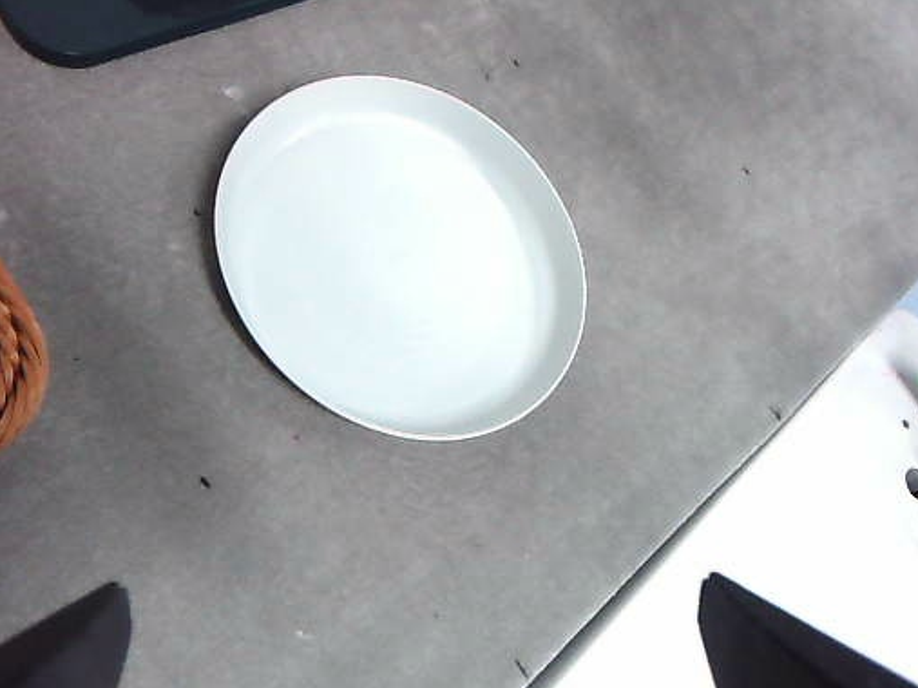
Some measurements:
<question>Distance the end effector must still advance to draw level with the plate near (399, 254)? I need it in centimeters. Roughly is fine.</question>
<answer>Approx. 29 cm</answer>
